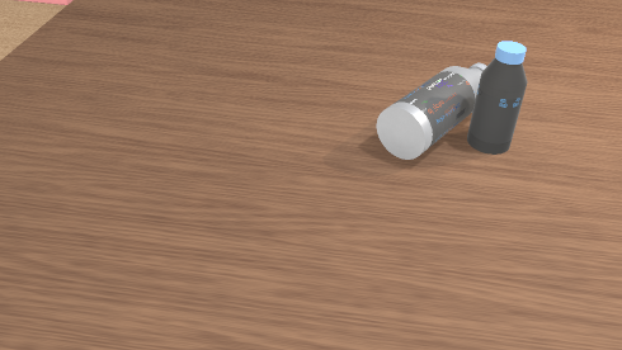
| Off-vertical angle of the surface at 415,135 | 0° |
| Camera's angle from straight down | 52° |
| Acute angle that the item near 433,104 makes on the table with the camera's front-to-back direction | 38° |
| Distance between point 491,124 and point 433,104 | 7 cm |
